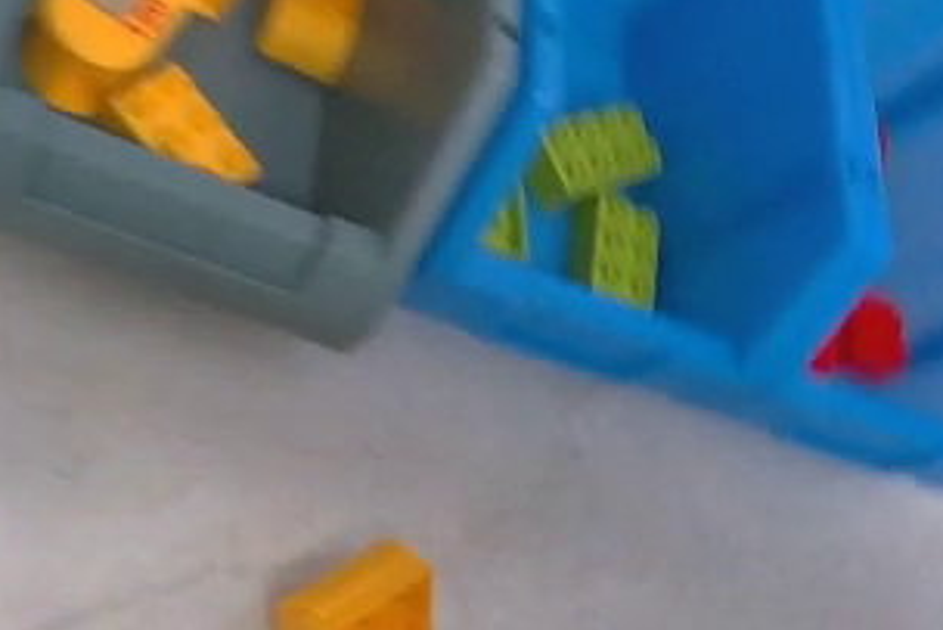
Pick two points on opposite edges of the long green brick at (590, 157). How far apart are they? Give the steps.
Real size ≈ 3.4 cm
Edge pixels: (577, 113), (601, 190)
Size in pixels = sqrt((601 - 577)^2 + (190 - 113)^2) = 81 px
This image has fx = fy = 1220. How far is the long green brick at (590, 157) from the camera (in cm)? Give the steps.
Distance from the camera = focal length * real size / size in pixels = 1220 * 3.4 / 81 = 51.2 cm
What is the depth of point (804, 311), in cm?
44.5
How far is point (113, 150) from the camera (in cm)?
35.5
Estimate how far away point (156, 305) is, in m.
0.414
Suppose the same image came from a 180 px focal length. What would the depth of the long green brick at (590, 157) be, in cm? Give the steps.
Distance from the camera = focal length * real size / size in pixels = 180 * 3.4 / 81 = 7.6 cm
